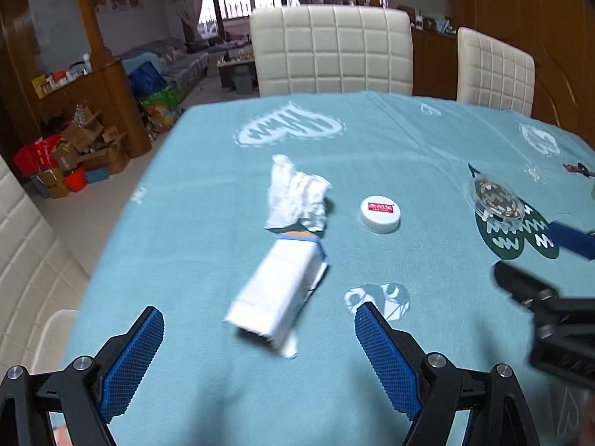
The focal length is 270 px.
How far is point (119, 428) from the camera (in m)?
0.131
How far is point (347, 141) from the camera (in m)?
0.336
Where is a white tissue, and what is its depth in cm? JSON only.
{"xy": [297, 195], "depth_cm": 23.0}
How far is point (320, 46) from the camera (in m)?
0.502
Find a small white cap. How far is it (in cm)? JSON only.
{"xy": [379, 213], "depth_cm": 22.2}
